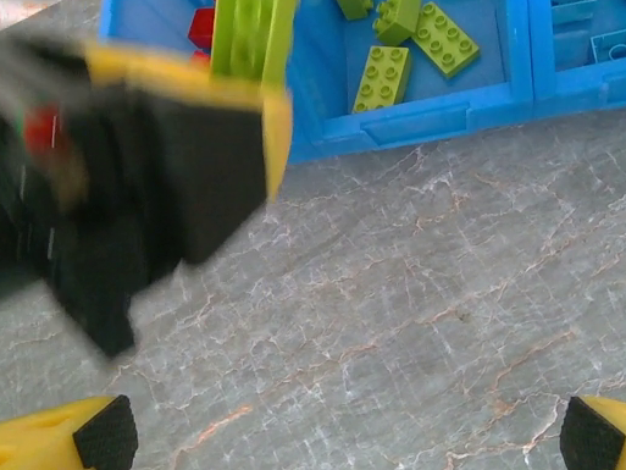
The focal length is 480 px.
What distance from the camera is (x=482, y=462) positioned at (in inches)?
11.67

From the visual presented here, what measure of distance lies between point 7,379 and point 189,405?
0.714ft

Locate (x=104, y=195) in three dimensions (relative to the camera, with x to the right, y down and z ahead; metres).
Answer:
(-0.052, -0.010, 0.122)

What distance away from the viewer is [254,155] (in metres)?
0.15

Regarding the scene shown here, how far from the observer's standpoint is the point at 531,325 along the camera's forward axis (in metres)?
0.30

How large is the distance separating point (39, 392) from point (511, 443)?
0.42m

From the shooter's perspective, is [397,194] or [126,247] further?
[397,194]

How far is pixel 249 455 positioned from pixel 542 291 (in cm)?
24.5

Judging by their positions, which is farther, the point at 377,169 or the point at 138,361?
the point at 138,361

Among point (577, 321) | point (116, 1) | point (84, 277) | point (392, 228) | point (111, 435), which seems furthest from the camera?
point (116, 1)

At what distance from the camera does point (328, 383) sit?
350mm

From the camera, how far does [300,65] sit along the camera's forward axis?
31.7 cm

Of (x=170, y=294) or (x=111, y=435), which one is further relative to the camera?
(x=170, y=294)

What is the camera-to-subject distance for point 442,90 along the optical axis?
1.209 feet

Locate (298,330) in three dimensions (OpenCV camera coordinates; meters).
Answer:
(-0.011, 0.074, 0.371)

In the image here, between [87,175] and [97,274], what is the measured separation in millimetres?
24

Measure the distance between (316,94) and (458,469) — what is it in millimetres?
269

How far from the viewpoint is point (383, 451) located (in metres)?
0.32

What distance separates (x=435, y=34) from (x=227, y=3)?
243 millimetres

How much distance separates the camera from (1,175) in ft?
0.38

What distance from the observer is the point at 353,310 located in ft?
1.17

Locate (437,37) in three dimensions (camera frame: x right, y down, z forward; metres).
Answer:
(0.098, -0.155, 0.369)

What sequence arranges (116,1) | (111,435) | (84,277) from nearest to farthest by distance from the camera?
(111,435)
(84,277)
(116,1)
